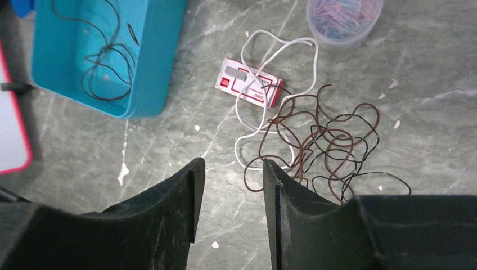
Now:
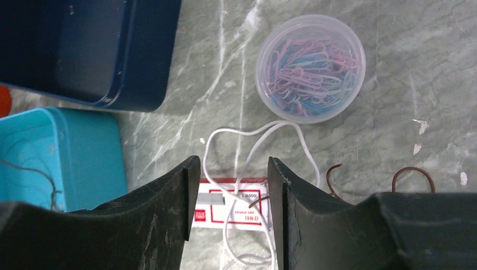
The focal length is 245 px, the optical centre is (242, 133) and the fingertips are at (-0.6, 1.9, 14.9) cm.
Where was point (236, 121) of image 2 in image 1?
[277, 29]
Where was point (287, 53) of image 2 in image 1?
out of view
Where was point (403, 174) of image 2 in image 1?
[364, 107]
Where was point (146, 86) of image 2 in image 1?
out of view
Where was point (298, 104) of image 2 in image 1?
[326, 30]
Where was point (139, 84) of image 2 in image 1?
out of view
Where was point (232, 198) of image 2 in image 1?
[252, 78]
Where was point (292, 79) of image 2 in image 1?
[330, 11]
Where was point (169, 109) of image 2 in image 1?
out of view
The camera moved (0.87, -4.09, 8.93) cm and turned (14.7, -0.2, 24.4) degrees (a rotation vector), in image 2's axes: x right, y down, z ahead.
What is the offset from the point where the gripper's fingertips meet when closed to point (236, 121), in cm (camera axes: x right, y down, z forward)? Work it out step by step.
In image 1: (277, 29)
Lens distortion: small
With the camera's turn undone = (277, 29) rotated by (-14.7, 0.2, -24.4) degrees = (245, 91)
Shift in y = 91 - 121 = -30 px
Pixels from centre = 91 - 133 = -42 px
Depth = (focal length * move down - pixels from centre * move ahead) / shift = (245 * (-4.09) - (-42) * 8.93) / (-30) = (-1002.05 - (-375.06)) / (-30) = -626.99 / (-30) = 20.9 cm
Right of the camera = (x - centre x) * depth / focal length = (236 - 242) * 20.9 / 245 = -0.5 cm
Down from the camera = (y - centre y) * depth / focal length = (121 - 133) * 20.9 / 245 = -1.0 cm
Offset = (right, down, depth) - fingertips = (-0.5, -1.0, 20.9) - (-0.6, 1.9, 14.9) = (0.1, -2.9, 6.0) cm
Would the fingertips close on that exact spot? no
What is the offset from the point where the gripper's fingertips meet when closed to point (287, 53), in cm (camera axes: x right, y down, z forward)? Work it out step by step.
In image 1: out of view, so can't triangulate
Estimated depth ≈ 14.4 cm
Right of the camera = (x - centre x) * depth / focal length = (287 - 242) * 14.4 / 245 = 2.6 cm
Down from the camera = (y - centre y) * depth / focal length = (53 - 133) * 14.4 / 245 = -4.7 cm
Offset = (right, down, depth) - fingertips = (2.6, -4.7, 14.4) - (-0.6, 1.9, 14.9) = (3.2, -6.6, -0.5) cm
Would the fingertips close on that exact spot? no
